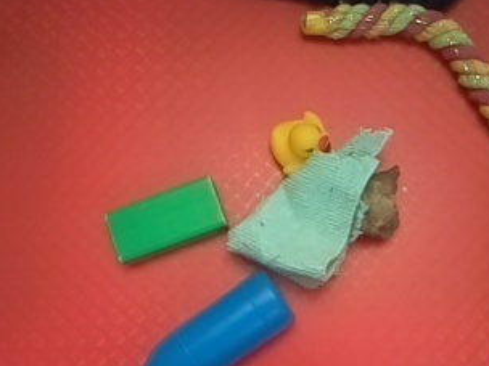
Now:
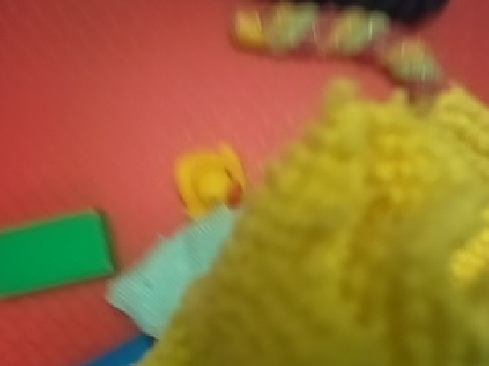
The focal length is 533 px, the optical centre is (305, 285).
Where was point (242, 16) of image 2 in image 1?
[309, 15]
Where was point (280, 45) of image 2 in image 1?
[341, 30]
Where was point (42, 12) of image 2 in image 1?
[147, 37]
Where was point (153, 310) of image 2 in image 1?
[269, 243]
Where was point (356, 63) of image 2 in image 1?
[401, 40]
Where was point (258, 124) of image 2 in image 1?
[330, 98]
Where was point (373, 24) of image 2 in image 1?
[413, 7]
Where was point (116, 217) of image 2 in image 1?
[222, 187]
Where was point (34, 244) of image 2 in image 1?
[159, 212]
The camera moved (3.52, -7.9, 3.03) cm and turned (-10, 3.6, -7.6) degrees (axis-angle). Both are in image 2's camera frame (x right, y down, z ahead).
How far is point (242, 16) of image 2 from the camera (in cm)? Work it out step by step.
Same point in image 1: (309, 15)
Lens distortion: too large to triangulate
Depth by eye ≈ 23.3 cm
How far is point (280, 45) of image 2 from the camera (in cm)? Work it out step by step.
Same point in image 1: (341, 30)
Lens distortion: small
Without the rotation = (341, 30) rotated by (10, -3.6, 7.6) degrees = (353, -89)
Parallax in y = -89 - 45 = -134 px
Pixels from centre = -89 - 285 = -374 px
Depth = (focal length · move down - pixels from centre · move ahead) / parallax = (533 · (-7.9) - (-374) · 3.03) / (-134) = (-4210.7 - (-1133.22)) / (-134) = -3077.48 / (-134) = 23.0 cm
